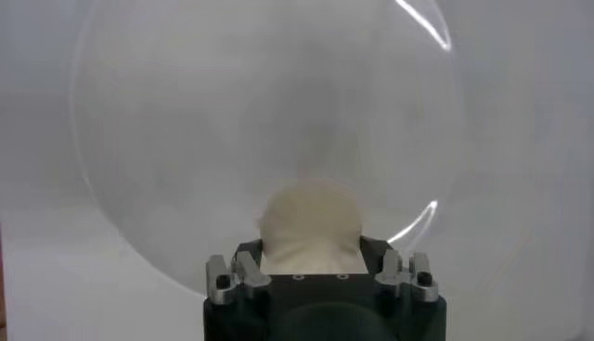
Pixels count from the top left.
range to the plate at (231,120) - 248 mm.
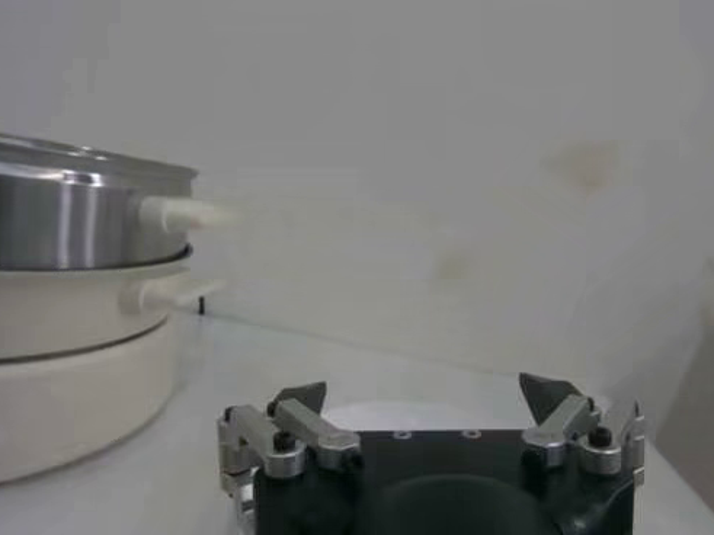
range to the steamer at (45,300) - 314 mm.
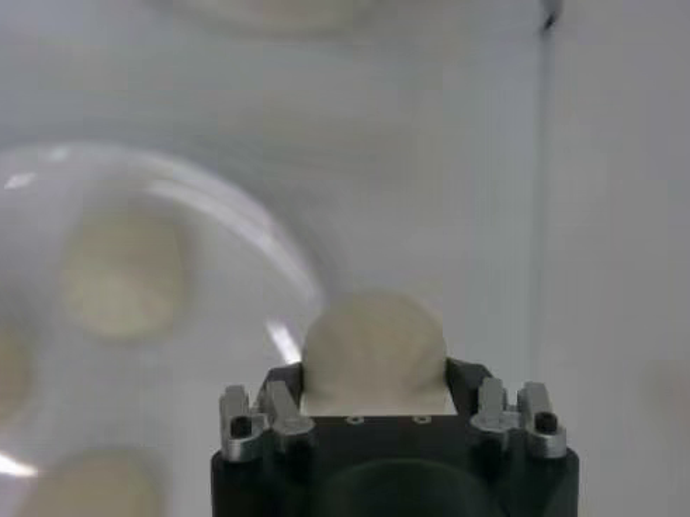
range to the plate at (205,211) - 310 mm.
